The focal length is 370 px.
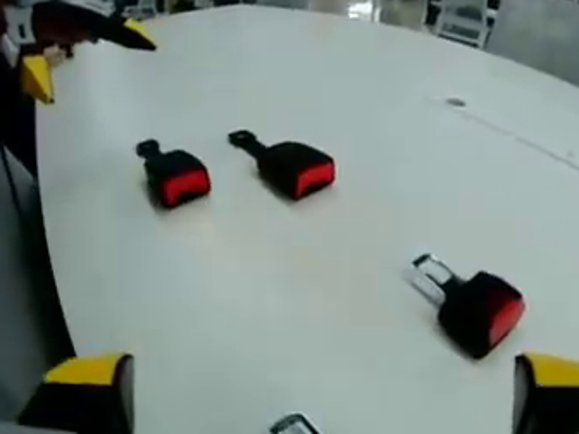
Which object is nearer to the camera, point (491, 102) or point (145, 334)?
point (145, 334)

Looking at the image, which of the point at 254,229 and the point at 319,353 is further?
the point at 254,229

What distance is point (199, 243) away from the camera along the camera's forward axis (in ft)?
0.95

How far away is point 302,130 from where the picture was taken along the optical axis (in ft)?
1.49

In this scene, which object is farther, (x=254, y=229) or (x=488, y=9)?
(x=488, y=9)

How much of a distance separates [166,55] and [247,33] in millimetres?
304

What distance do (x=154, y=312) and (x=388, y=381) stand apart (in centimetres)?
16.0

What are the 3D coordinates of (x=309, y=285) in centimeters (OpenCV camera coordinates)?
(1.4, 4.9, 25.8)

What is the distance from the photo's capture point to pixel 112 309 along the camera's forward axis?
235 millimetres

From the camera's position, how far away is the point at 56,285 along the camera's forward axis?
249 mm

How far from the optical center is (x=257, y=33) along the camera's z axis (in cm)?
98.4

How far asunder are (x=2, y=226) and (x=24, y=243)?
30mm

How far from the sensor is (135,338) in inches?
8.57

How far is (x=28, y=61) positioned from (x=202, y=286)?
24.2 cm

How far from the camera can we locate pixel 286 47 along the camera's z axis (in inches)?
32.87

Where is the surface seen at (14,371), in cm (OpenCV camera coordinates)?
(-16.9, 9.7, 16.1)

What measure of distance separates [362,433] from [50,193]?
380 mm

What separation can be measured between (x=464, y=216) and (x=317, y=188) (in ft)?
0.47

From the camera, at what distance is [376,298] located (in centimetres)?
24.7

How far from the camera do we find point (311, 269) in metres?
0.27

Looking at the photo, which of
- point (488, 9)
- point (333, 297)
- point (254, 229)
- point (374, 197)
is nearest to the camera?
point (333, 297)

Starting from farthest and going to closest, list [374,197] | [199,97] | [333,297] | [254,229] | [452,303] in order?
[199,97]
[374,197]
[254,229]
[333,297]
[452,303]

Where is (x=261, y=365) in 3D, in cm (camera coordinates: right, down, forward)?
(-1.8, 9.0, 20.7)
